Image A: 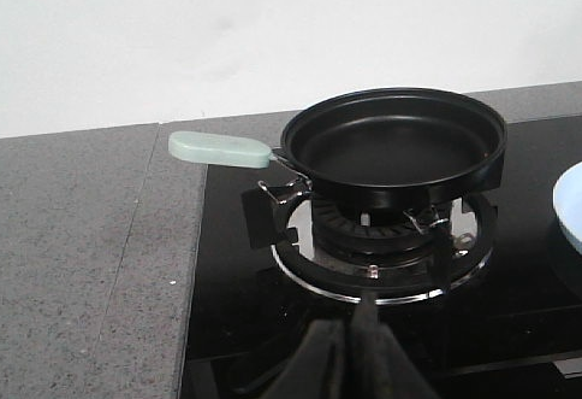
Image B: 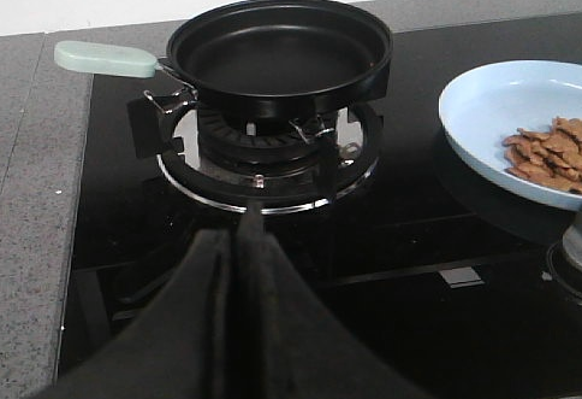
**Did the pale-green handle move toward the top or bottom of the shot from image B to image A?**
Bottom

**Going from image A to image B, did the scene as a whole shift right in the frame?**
No

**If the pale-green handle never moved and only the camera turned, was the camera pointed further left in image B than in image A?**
No

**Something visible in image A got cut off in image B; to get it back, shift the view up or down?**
Up

